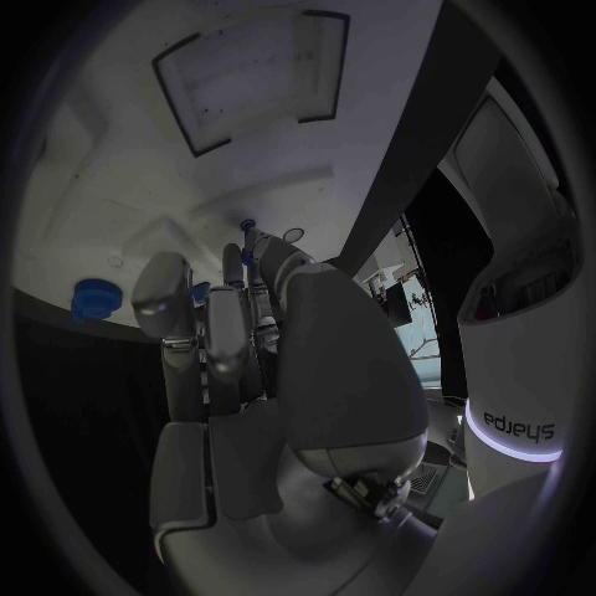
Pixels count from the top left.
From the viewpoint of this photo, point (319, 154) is 9.7 centimetres away.
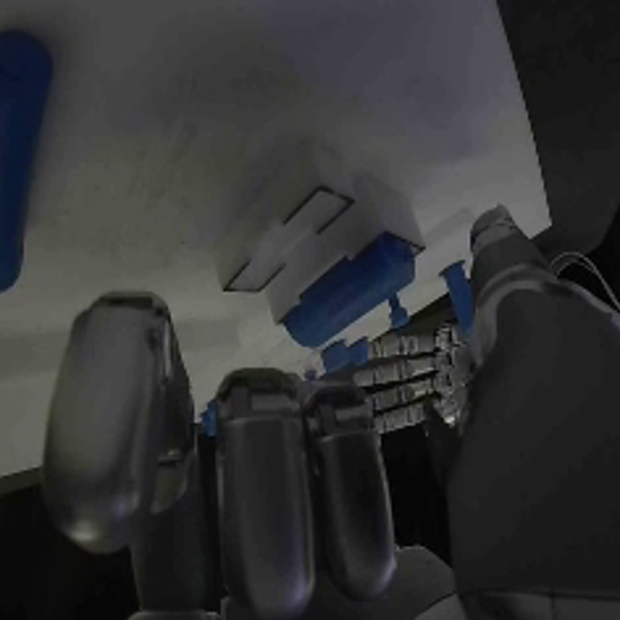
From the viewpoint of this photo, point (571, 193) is 22.3 centimetres away.
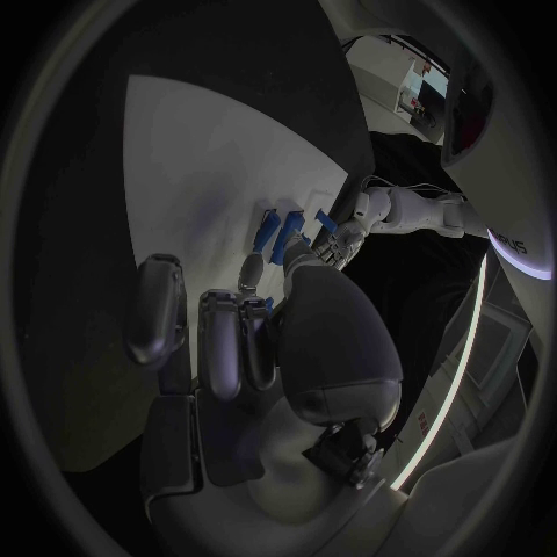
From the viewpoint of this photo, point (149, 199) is 7.0 centimetres away.
